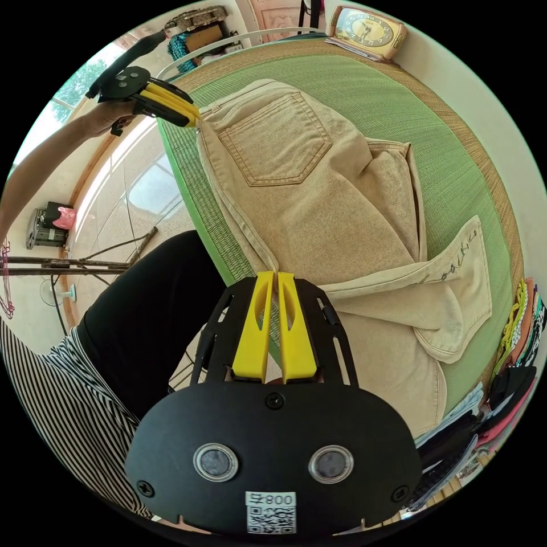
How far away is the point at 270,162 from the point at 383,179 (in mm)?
125

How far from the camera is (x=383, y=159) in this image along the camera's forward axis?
4.66 inches

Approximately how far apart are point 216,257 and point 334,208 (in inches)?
5.01

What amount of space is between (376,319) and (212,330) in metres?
0.162

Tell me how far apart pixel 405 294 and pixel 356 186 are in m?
0.128

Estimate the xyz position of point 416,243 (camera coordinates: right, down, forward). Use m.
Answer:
(0.142, -0.036, 0.122)

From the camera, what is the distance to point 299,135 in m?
0.134

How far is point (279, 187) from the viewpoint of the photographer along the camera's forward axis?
0.159m

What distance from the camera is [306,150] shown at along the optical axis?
5.42 inches

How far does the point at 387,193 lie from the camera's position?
5.06 inches

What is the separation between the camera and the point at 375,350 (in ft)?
0.497

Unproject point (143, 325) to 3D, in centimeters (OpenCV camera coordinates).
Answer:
(-15.1, 5.3, 14.3)

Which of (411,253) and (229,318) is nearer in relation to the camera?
(229,318)

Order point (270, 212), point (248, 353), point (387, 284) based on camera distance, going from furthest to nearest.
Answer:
point (270, 212) > point (387, 284) > point (248, 353)

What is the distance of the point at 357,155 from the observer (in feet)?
0.400

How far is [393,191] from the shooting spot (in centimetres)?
12.3

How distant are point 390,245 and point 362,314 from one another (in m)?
0.073

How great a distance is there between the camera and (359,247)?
134 millimetres

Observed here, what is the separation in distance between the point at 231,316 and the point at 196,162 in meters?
0.217

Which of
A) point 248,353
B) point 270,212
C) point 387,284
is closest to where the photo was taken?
point 248,353

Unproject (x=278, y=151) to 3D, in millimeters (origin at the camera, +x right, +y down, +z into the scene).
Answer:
(5, -143, 148)

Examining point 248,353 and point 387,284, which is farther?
point 387,284

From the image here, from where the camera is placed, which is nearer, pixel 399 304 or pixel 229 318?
pixel 229 318
